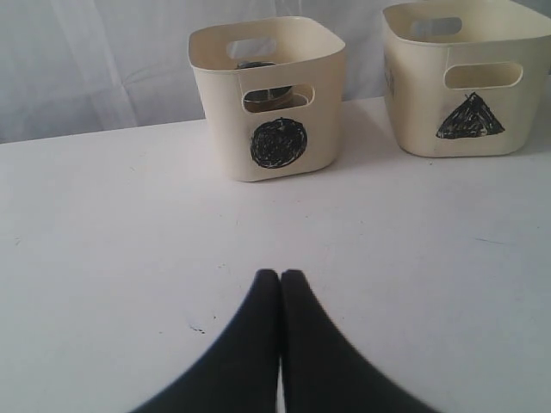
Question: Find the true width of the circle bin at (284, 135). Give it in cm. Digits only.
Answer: 15.9

